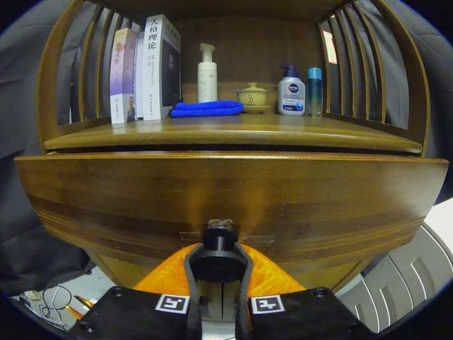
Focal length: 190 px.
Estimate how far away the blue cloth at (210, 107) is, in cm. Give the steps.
Real size ≈ 13.2 cm
Opposite edges: (172, 109), (243, 107)
Size in pixels = √((243 - 172)² + (109 - 107)²) = 71 px
Depth = focal length × real size / size in pixels = 190 × 13.2 / 71 = 35.3 cm
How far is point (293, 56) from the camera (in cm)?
40.2
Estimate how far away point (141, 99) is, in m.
0.32
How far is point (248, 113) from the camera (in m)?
0.39
